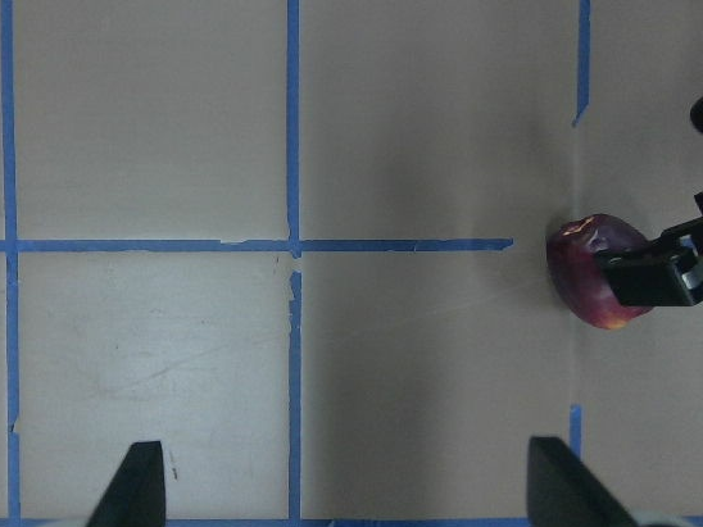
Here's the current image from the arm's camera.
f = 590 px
left/right shift for the apple at [579, 280] = 7.9 inches to the right.
